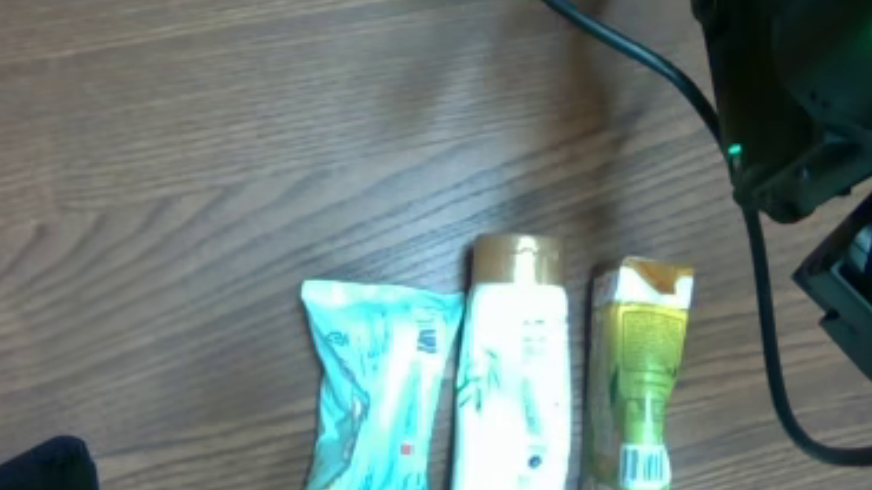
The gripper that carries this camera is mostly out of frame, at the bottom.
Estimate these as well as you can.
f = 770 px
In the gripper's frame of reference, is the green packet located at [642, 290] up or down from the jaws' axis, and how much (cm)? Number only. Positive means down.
12.9
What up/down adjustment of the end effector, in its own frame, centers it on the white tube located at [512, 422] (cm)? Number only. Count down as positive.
18.2
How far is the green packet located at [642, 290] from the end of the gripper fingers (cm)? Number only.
29.4
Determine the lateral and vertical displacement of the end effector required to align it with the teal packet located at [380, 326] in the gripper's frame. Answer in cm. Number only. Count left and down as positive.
5.3, 14.8
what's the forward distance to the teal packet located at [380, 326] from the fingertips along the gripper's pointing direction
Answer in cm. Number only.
24.9
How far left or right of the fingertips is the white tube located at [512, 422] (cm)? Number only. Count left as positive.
-1.2
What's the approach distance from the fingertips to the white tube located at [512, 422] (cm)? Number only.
21.7
